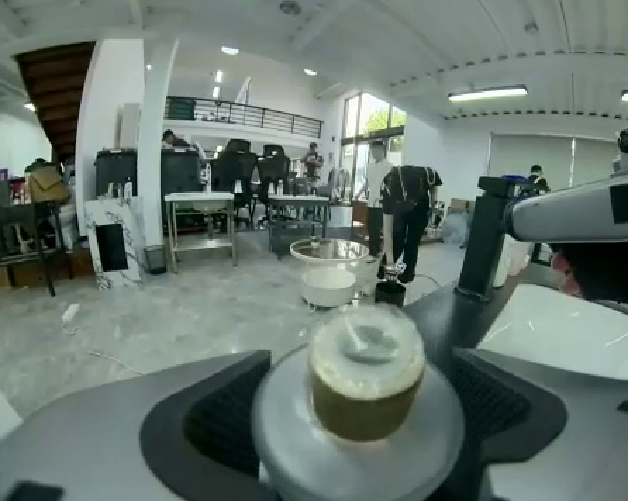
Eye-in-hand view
[request] What is the depth value of the spot at column 335, row 121?
[reply] 7.4 m.
[request] I'm trying to figure out how much farther back the spot at column 327, row 130 is than the spot at column 264, row 189. Any idea?
[reply] 4.5 m.
[request] How far would I have to move to get from the spot at column 335, row 121 to the spot at column 187, row 256 in a straight line?
[reply] 7.2 m.
[request] Please compute the straight-line distance between the spot at column 327, row 130 and the spot at column 234, row 145.
[reply] 6.1 m.
[request] Is the spot at column 234, row 145 less than 1 m out from the lens? (Y/N)
[reply] N.
[request] Find the depth of the spot at column 320, row 111.
[reply] 7.5 m.
[request] What's the depth of the spot at column 187, row 256 in this frame?
[reply] 2.9 m.
[request] Does the spot at column 549, row 180 fall at a range of less than 1 m from the camera? (Y/N)
[reply] N.
